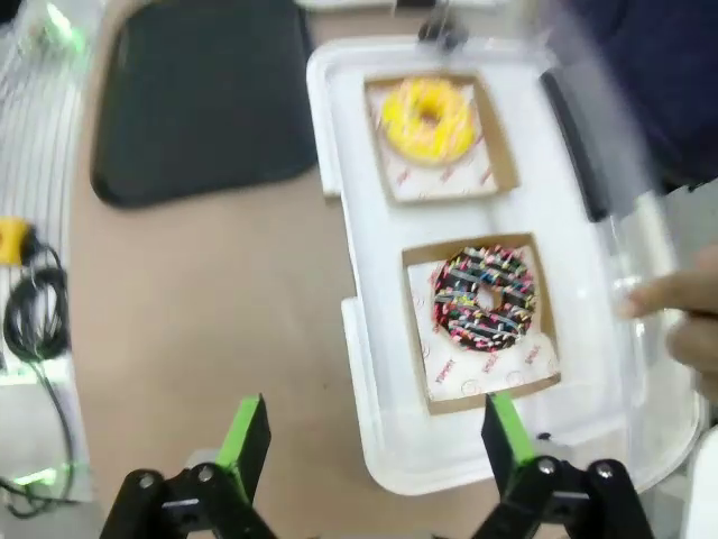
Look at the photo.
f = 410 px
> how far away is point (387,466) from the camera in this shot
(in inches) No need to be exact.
~12 inches.
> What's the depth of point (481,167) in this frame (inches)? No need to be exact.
~15 inches.
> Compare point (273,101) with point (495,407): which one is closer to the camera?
Point (495,407).
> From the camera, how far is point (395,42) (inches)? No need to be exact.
~15 inches.
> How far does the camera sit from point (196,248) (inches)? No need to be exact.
~14 inches.
